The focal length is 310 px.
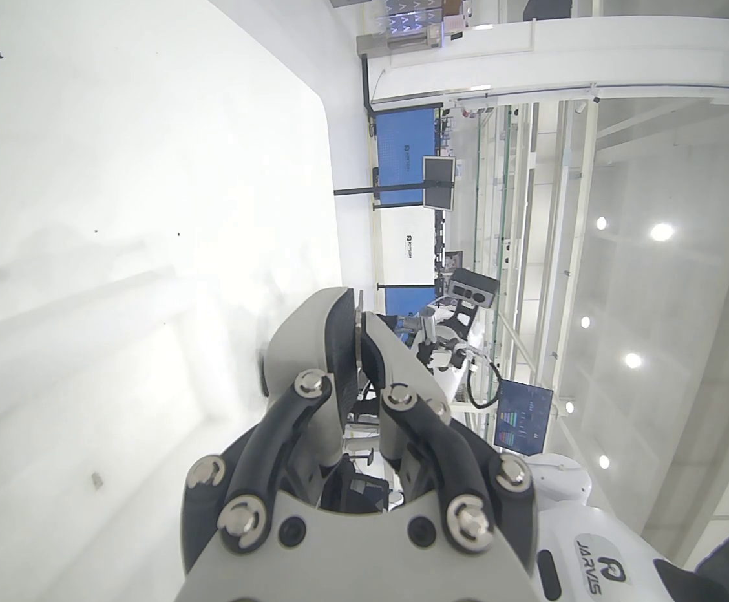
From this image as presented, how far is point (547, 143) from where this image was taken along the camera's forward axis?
413.6 cm

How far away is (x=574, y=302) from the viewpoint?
175.01 inches

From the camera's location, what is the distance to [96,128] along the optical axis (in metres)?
0.205

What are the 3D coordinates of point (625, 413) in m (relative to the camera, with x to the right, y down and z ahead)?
(3.294, 1.413, 3.795)

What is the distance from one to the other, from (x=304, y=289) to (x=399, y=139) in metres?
3.548

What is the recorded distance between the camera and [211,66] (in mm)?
327

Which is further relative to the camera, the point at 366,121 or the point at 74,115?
the point at 366,121

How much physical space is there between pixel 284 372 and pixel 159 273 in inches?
8.89

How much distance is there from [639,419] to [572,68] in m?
3.964

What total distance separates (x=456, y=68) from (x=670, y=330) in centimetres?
364.3

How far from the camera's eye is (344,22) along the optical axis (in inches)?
122.15

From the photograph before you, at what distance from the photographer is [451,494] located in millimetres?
61

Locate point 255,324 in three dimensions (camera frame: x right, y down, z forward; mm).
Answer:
(-144, 31, 403)

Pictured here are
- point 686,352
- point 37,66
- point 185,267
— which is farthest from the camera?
point 686,352

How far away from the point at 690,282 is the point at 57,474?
4.663m

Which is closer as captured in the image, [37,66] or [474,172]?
[37,66]

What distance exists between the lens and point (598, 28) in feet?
9.046

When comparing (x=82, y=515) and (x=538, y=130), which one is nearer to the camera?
(x=82, y=515)

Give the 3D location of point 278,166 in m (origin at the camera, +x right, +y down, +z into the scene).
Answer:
(-0.134, -0.211, 0.481)

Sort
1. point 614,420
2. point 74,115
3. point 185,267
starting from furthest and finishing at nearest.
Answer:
1. point 614,420
2. point 185,267
3. point 74,115

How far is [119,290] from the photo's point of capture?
218 millimetres

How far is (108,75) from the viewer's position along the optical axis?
0.211 m

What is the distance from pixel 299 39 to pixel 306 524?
3032mm
